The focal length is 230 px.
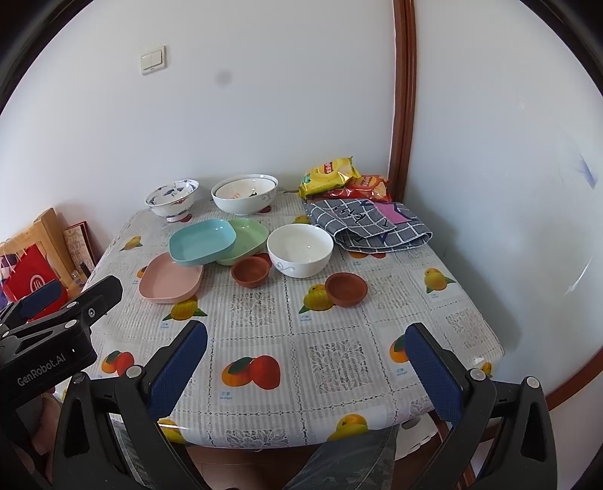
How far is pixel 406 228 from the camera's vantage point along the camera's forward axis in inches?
19.97

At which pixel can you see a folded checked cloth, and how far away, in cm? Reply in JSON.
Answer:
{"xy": [367, 224], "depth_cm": 53.7}

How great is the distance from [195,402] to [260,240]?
0.368 m

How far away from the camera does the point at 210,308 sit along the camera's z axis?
14.89 inches

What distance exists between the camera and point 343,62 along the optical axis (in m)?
0.536

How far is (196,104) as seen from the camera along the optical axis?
54.8 cm

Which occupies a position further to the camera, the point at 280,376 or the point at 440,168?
the point at 440,168

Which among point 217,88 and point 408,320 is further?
point 217,88

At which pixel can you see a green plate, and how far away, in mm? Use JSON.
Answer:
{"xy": [247, 237], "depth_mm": 538}

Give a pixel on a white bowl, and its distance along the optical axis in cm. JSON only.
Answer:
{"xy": [299, 248], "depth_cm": 47.5}

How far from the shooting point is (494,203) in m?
0.400

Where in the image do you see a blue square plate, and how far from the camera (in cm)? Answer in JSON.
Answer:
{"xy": [201, 241], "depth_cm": 46.8}

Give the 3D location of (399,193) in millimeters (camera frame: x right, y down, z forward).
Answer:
(349, -241, 804)

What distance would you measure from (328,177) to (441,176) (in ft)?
1.120

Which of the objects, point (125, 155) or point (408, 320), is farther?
point (125, 155)

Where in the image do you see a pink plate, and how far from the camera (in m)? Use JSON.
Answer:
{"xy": [169, 281], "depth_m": 0.416}

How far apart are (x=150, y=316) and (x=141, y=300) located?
0.058 m

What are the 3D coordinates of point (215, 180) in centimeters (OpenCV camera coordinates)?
(-30.6, -25.9, 71.1)

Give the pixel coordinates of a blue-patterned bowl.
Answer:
(172,199)

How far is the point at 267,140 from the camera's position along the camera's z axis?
66.9 cm

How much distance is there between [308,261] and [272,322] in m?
0.155

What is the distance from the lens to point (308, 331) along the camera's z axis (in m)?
0.345

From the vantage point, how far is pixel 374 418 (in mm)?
238
